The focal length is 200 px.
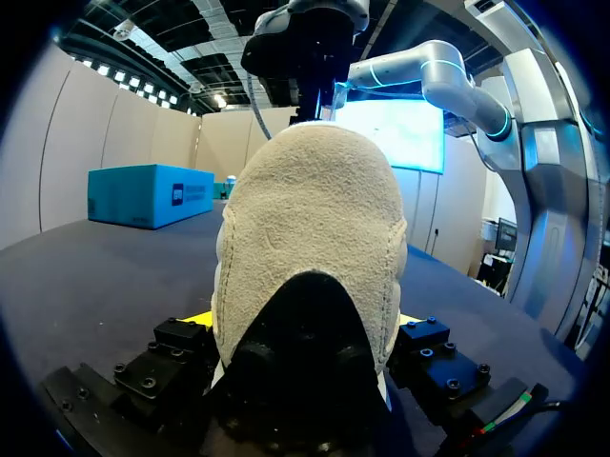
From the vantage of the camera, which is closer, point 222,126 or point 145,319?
point 145,319

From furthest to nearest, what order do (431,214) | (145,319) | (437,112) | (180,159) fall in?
(180,159) → (431,214) → (437,112) → (145,319)

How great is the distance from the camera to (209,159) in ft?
7.941

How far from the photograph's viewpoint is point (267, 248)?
0.061 metres

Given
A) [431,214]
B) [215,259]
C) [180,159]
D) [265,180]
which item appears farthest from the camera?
[180,159]

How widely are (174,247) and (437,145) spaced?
174.2 cm

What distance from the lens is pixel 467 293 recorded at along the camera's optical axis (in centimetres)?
22.0

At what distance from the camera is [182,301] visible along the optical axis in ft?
0.498

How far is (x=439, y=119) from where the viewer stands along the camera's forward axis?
117.1cm

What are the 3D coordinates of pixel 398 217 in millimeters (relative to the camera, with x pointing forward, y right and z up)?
(68, 35, 6)

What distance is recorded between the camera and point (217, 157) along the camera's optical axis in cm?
239.2

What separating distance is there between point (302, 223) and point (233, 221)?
25 millimetres

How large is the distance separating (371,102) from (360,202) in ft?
6.454

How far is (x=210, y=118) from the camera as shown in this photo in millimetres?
2324

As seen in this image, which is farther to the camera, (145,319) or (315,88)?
(315,88)

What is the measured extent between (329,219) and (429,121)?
1.805m

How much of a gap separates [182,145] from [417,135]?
109.38 inches

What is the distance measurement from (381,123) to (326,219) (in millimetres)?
1852

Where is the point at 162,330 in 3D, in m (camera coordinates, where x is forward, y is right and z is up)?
(0.057, -0.055, -0.038)

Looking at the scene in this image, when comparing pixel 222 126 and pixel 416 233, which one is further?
pixel 222 126

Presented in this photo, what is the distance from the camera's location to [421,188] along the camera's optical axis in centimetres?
202.6

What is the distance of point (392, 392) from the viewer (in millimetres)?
82

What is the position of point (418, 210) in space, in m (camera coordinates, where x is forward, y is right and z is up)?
(2.081, 1.352, 0.259)
